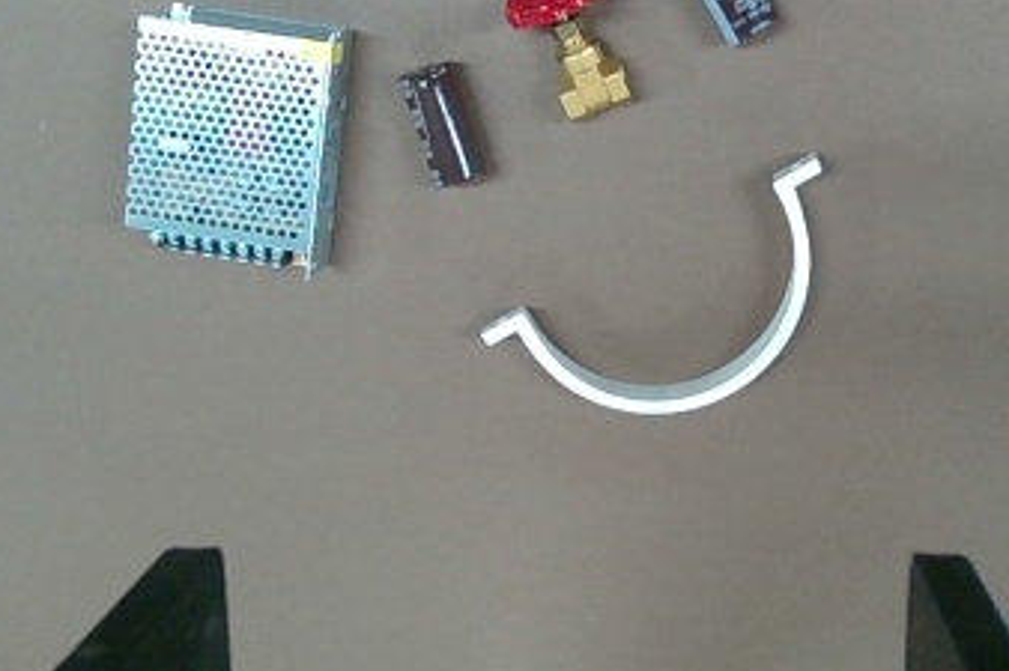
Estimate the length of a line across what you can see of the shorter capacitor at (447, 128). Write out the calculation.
Real size ≈ 6.2 cm
Endpoints: (428, 68), (466, 184)
Size in pixels = sqrt((466 - 428)^2 + (184 - 68)^2) = 122 px
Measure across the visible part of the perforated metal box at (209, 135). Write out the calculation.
Real size ≈ 10.4 cm
Endpoints: (133, 128), (338, 149)
Size in pixels = sqrt((338 - 133)^2 + (149 - 128)^2) = 206 px
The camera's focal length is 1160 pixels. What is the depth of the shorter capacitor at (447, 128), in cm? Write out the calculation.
Depth = focal length * real size / size in pixels = 1160 * 6.2 / 122 = 59.0 cm
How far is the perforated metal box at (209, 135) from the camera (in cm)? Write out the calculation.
Depth = focal length * real size / size in pixels = 1160 * 10.4 / 206 = 58.6 cm
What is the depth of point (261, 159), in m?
0.585
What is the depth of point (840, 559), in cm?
64.8
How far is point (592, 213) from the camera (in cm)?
62.2
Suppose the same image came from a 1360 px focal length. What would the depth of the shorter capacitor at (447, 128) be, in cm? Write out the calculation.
Depth = focal length * real size / size in pixels = 1360 * 6.2 / 122 = 69.1 cm
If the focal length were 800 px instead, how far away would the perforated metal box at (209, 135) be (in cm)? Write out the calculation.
Depth = focal length * real size / size in pixels = 800 * 10.4 / 206 = 40.4 cm
